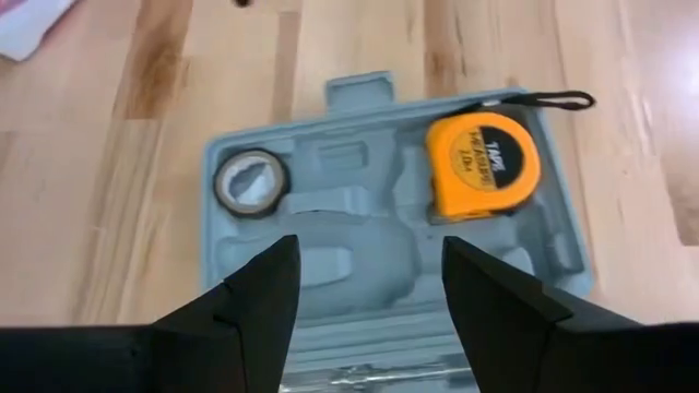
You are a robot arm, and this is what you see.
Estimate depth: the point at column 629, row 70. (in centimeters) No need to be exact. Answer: 23 centimeters.
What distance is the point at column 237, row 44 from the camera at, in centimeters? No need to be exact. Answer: 27 centimeters.
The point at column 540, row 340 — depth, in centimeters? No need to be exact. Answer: 6 centimeters.
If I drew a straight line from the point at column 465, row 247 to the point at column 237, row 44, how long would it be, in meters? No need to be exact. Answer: 0.25 meters.
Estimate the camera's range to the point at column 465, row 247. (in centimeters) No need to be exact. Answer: 10 centimeters.
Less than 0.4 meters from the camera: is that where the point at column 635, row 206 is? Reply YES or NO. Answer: YES.
